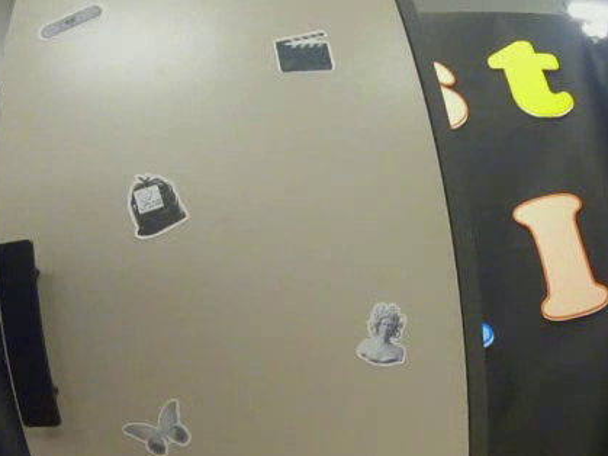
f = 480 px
Query: In this picture, how far from the camera is the spot at <48, 250>?
1. 28 cm
2. 59 cm
Result: 1
Query: the camera and the cabinet door at <241, 308> more than 20 cm apart?
1. No
2. Yes
Result: 2
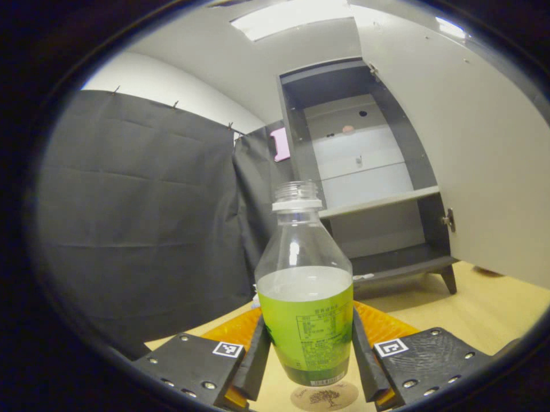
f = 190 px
Query: In this picture, how far from the camera is the uncapped bottle at <305, 298>?
1. 70 cm
2. 34 cm
3. 17 cm
4. 8 cm
Result: 4
Query: the camera and the spot at <312, 151> more than 200 cm apart?
1. No
2. Yes
Result: 1
